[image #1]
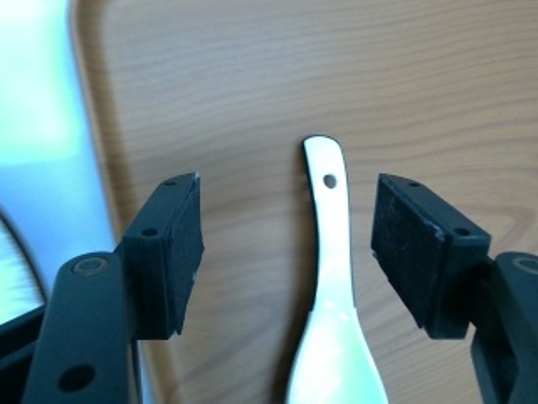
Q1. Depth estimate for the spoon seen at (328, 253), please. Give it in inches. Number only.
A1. 5.5

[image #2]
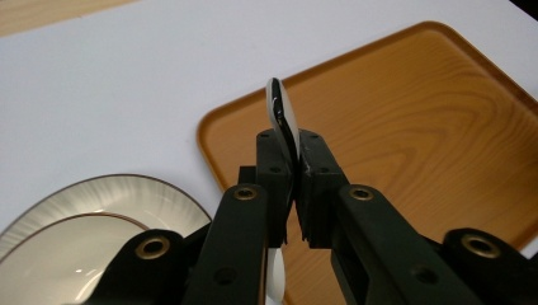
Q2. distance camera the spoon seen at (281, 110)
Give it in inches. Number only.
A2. 3.4

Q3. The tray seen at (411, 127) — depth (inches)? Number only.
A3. 12.2

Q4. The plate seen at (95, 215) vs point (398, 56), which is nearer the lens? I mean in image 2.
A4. plate seen at (95, 215)

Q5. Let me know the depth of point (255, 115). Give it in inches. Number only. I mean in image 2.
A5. 11.6

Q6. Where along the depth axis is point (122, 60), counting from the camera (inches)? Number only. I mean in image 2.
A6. 12.0

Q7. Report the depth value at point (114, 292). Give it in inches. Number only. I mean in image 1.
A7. 2.5

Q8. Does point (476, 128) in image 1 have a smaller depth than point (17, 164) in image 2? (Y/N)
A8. Y

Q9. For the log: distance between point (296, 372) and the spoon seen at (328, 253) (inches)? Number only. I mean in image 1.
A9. 1.8

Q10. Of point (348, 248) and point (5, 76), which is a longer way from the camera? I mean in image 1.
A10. point (348, 248)

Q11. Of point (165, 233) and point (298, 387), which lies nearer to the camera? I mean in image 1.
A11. point (165, 233)

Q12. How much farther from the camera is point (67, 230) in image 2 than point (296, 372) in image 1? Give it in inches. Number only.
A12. 1.6

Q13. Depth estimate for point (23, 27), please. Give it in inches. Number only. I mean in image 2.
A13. 12.1

